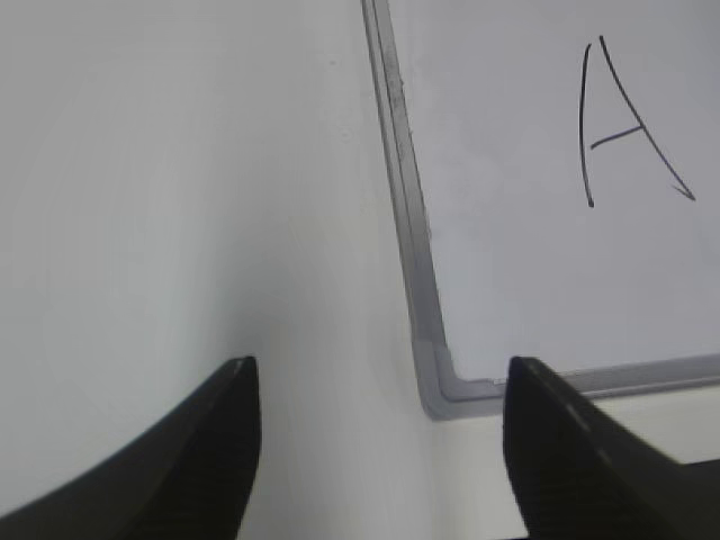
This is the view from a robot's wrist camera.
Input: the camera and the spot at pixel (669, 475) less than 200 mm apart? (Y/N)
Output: Y
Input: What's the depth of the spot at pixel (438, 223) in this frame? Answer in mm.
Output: 353
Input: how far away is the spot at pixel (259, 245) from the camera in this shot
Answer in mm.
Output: 362
